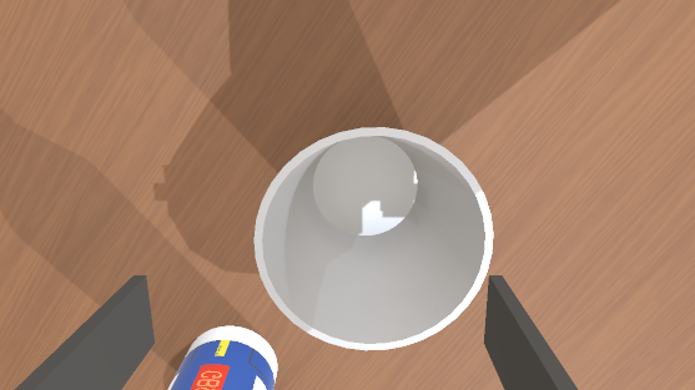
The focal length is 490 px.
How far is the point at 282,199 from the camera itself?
0.200 metres

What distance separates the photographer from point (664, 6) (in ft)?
0.801

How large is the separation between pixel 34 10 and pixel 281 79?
4.85 inches

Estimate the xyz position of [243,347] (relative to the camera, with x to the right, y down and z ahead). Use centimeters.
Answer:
(-5.8, 8.5, 27.6)

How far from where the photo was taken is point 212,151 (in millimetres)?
263

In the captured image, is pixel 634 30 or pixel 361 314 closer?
pixel 361 314

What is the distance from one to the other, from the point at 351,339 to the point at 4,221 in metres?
0.210

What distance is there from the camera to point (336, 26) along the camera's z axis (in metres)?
0.246

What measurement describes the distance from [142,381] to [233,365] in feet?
0.273

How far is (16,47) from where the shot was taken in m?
0.249

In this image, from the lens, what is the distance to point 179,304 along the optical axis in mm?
288

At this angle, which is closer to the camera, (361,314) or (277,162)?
(361,314)

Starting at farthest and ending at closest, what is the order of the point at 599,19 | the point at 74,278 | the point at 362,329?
the point at 74,278
the point at 599,19
the point at 362,329

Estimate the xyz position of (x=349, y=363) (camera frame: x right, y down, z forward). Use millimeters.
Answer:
(1, 103, 300)

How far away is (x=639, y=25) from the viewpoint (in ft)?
0.808

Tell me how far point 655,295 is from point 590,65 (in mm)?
143

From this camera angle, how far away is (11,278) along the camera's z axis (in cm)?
28.3

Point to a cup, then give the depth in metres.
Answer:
(373,238), 0.269 metres
